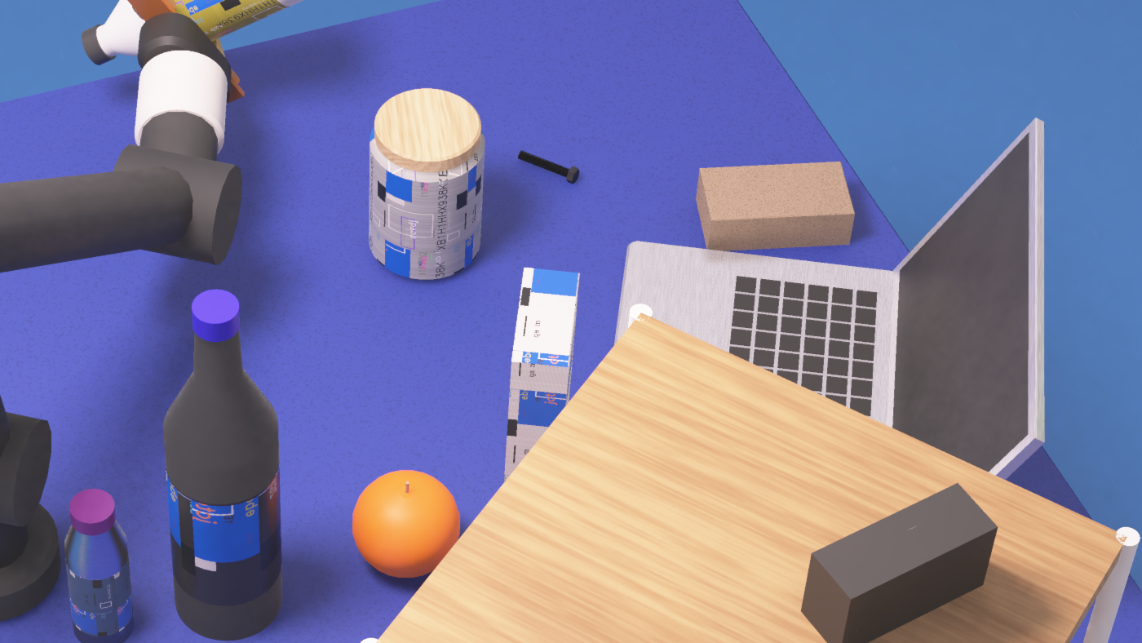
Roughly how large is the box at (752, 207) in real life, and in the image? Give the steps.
True size ≈ 12.2 cm
Endpoints: (698, 210), (851, 202)
Apparent size = √((851 − 698)² + (210 − 202)²) = 153 px
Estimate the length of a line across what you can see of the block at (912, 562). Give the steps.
True size ≈ 9.6 cm
Endpoints: (804, 615), (995, 523)
Apparent size = √((995 − 804)² + (615 − 523)²) = 212 px
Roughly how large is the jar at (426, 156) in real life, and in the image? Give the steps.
True size ≈ 15.0 cm
Endpoints: (425, 279), (428, 89)
Apparent size = √((428 − 425)² + (279 − 89)²) = 190 px
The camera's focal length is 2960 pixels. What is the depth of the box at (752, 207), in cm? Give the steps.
Depth = focal length × true size / apparent size = 2960 × 12.2 / 153 = 236.0 cm
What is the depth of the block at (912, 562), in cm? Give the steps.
Depth = focal length × true size / apparent size = 2960 × 9.6 / 212 = 134.0 cm
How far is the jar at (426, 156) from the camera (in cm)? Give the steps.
Depth = focal length × true size / apparent size = 2960 × 15.0 / 190 = 233.7 cm
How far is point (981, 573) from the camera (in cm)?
135.6
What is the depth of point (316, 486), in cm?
217.4
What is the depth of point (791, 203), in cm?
235.3
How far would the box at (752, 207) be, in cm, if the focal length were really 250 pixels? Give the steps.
Depth = focal length × true size / apparent size = 250 × 12.2 / 153 = 19.9 cm
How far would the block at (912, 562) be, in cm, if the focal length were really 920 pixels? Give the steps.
Depth = focal length × true size / apparent size = 920 × 9.6 / 212 = 41.7 cm
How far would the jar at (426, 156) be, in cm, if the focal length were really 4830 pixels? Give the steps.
Depth = focal length × true size / apparent size = 4830 × 15.0 / 190 = 381.3 cm
